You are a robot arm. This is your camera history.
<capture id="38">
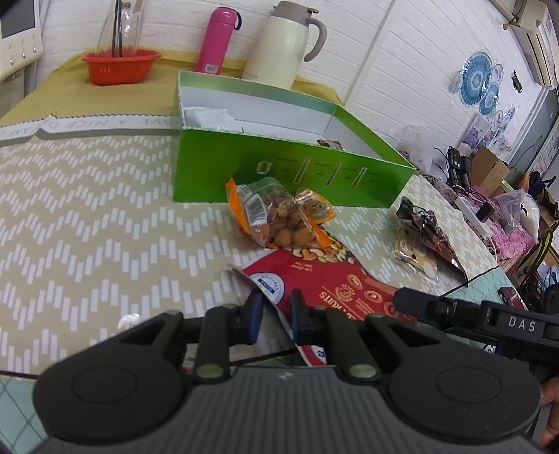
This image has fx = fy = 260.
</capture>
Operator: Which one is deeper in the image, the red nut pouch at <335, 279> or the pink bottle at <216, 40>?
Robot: The pink bottle is more distant.
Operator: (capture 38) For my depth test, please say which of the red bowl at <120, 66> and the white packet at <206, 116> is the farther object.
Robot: The red bowl, by depth.
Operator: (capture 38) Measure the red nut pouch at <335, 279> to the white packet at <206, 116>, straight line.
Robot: I'd say 0.234 m.
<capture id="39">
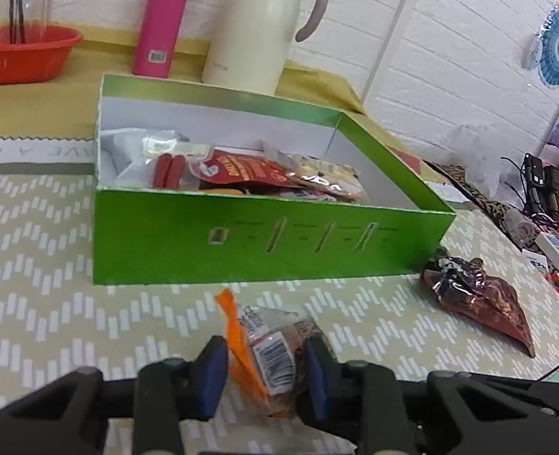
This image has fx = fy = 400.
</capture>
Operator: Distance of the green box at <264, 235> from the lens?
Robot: The depth is 0.246 m.
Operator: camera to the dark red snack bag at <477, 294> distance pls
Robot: Around 0.322 m.
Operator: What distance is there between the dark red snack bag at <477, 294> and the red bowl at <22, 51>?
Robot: I'd say 0.587 m.
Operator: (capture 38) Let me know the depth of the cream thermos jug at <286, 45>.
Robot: The cream thermos jug at <286, 45> sits about 0.491 m away.
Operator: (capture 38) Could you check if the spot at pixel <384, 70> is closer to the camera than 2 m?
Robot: yes
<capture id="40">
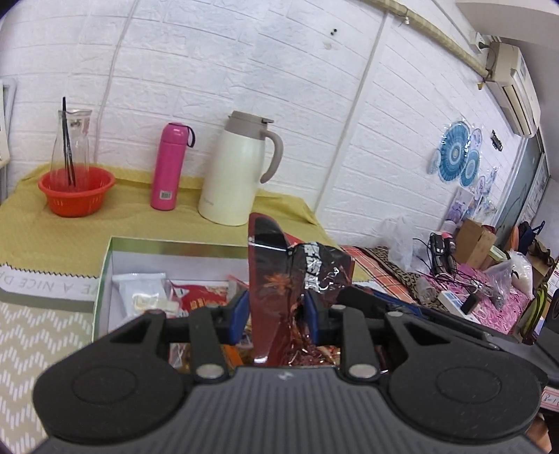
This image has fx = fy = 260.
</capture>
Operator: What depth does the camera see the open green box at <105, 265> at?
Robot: It's 0.248 m away.
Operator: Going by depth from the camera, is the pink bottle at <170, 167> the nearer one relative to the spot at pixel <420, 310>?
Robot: no
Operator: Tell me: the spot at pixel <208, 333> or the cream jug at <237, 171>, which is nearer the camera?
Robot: That would be the spot at pixel <208, 333>.
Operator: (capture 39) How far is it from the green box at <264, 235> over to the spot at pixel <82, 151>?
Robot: Estimated: 0.214 m.
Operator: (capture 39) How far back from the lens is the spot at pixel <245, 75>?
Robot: About 0.609 m from the camera.
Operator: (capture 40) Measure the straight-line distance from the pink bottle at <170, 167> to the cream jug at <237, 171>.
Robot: It's about 0.153 m.
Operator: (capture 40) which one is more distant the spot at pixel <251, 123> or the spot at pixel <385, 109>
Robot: The spot at pixel <385, 109>.
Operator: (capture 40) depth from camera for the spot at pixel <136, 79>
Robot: The camera is 0.443 m from the spot at pixel <136, 79>.
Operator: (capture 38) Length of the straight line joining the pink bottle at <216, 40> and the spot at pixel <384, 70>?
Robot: 0.582 m or so.
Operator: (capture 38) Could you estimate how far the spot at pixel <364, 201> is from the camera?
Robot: Somewhere near 0.307 m.
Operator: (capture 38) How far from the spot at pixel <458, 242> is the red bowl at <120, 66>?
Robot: About 0.680 m, straight-line.
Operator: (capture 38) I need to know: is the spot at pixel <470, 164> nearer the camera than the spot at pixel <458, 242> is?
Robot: no
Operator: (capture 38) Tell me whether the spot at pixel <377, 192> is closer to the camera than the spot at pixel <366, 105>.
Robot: yes
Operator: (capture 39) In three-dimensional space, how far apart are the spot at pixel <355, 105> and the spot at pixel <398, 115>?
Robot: About 0.190 m.
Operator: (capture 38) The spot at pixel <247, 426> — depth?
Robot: The depth is 0.041 m.
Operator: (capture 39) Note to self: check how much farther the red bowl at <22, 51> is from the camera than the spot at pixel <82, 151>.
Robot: It's 0.056 m deeper.
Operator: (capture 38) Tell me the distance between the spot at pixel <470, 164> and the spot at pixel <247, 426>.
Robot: Straight line: 1.442 m.
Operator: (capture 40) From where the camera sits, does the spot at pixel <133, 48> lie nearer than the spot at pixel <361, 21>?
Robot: yes
